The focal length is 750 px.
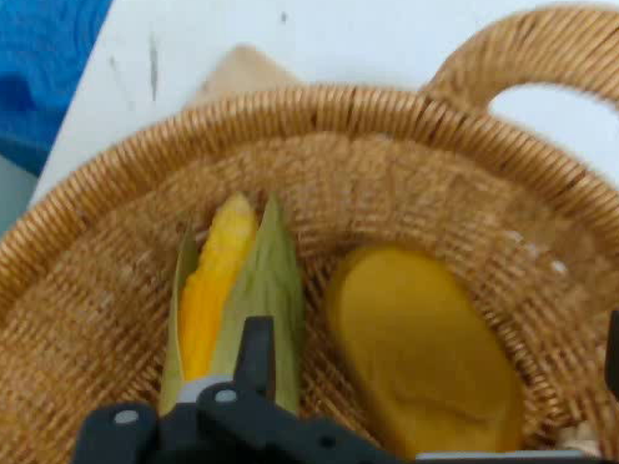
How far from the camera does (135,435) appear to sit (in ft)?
0.40

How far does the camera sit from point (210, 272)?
10.39 inches

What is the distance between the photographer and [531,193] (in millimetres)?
256

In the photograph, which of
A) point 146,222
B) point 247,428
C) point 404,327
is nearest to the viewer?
point 247,428

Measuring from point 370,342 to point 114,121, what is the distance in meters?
0.17

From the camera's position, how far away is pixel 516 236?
0.27 meters

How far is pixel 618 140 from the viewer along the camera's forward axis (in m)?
0.31

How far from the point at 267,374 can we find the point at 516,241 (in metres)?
0.15

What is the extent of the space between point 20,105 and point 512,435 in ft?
1.17

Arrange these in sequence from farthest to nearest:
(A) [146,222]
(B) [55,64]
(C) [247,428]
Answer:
(B) [55,64]
(A) [146,222]
(C) [247,428]

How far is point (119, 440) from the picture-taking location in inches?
4.75

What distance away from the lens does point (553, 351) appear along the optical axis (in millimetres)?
278

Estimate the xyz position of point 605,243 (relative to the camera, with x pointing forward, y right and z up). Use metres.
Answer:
(0.244, 0.095, -0.004)

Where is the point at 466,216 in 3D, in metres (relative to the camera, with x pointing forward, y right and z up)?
(0.276, 0.057, 0.006)

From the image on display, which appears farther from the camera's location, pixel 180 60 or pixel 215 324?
pixel 180 60

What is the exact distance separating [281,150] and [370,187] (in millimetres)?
36

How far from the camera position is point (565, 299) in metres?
0.27

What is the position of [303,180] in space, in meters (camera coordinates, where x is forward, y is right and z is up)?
(0.279, -0.002, 0.019)

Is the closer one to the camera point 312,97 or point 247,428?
point 247,428

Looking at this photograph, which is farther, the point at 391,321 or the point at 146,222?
the point at 146,222

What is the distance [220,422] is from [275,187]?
161 mm

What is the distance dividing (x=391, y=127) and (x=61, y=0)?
0.29 metres

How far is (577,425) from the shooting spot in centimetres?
27.3
